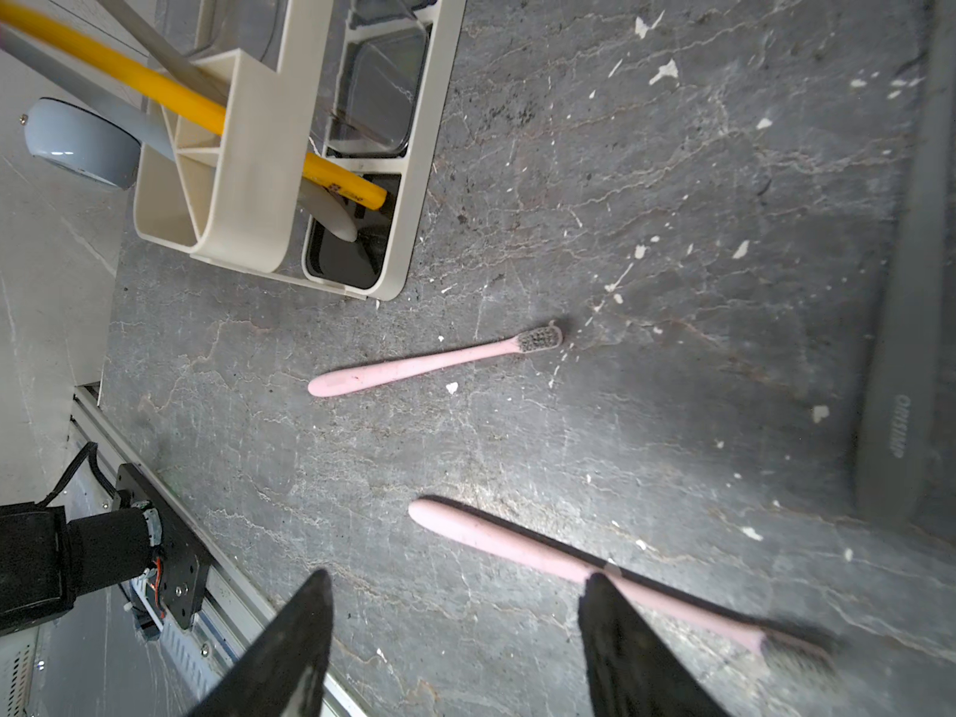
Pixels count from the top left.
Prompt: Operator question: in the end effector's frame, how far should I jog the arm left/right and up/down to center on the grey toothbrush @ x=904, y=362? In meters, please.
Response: Shift 0.144 meters to the right and 0.028 meters up.

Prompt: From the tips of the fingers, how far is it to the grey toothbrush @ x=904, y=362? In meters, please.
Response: The grey toothbrush @ x=904, y=362 is 0.157 meters away.

